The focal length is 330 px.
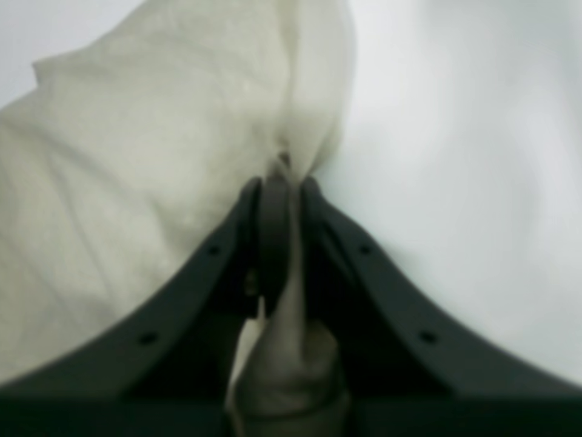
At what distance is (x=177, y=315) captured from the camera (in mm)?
64

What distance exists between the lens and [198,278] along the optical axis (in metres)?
0.075

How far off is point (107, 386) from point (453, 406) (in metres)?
0.047

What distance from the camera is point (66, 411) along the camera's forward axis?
0.040m

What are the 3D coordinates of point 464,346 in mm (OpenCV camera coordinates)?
(29, 22, 56)

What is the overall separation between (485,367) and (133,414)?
51mm

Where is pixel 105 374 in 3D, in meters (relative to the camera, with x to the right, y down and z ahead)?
(-0.028, 0.024, 0.050)

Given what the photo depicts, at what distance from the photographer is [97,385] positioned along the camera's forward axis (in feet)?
0.157

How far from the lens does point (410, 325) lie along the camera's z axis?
0.061 metres

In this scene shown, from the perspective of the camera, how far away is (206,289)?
7.1cm

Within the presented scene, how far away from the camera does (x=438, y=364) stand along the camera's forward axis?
0.170 feet

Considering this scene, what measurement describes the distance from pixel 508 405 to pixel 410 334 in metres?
0.019

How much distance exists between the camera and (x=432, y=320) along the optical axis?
62mm
